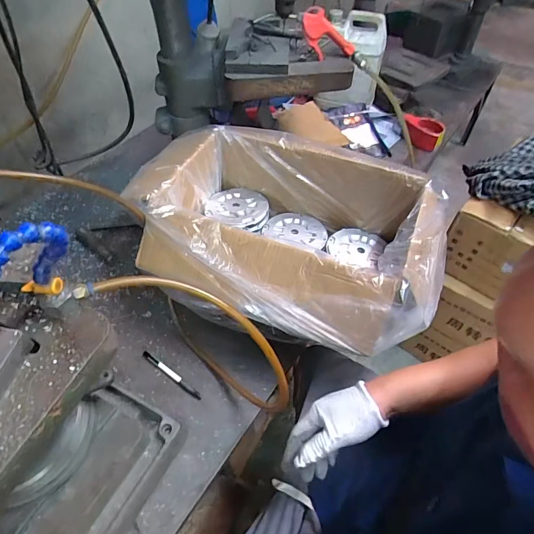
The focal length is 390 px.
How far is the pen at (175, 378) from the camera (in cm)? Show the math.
Opposite edges: (143, 352), (201, 398)
Physical size across the line of sight ≈ 13.4 cm
Size in pixels = √((201 - 143)² + (398 - 352)²) = 74 px
Distance from the camera = focal length × physical size / size in pixels = 390 × 13.4 / 74 = 70.6 cm
